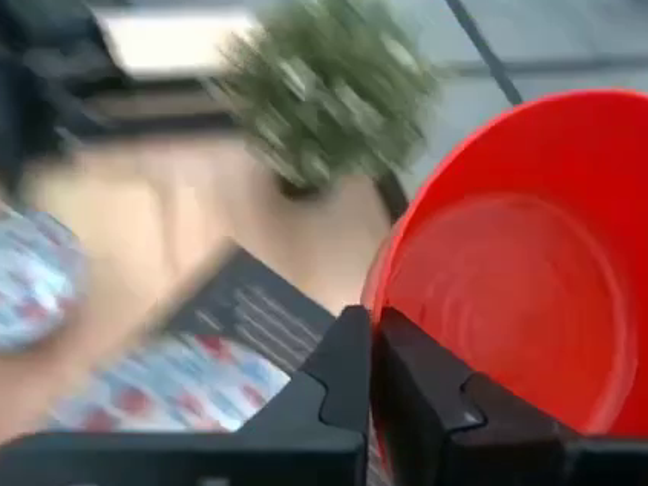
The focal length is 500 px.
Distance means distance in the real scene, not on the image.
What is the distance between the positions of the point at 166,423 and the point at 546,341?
16.7 centimetres

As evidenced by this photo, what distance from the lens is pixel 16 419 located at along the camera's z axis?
1.237 feet

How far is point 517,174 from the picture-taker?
0.148 meters

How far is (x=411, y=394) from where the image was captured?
73mm

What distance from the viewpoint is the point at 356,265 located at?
0.519 meters

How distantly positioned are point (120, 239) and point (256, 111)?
19.1cm

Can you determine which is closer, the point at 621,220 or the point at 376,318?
the point at 376,318

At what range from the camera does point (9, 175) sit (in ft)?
0.875

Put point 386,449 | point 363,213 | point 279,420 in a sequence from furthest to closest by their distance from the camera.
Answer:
point 363,213 → point 386,449 → point 279,420

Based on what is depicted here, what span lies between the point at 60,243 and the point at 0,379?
118mm

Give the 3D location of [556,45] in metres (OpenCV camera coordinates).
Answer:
(1.103, -0.936, 2.386)

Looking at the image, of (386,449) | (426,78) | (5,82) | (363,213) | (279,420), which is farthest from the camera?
(363,213)

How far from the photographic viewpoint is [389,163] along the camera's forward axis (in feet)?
1.305

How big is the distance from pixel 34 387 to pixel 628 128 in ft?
1.417

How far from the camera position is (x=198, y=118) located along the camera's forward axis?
555mm

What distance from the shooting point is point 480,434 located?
0.190ft

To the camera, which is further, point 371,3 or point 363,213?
point 363,213

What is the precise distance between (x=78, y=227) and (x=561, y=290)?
0.438 meters

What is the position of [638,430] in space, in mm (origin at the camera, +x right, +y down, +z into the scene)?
(97, 58, 153)

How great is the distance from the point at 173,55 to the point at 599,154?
22.26 inches

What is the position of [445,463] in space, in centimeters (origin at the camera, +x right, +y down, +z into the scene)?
(1.5, 2.7, 6.0)

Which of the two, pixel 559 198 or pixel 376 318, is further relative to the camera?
pixel 559 198

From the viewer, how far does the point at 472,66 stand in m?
2.231
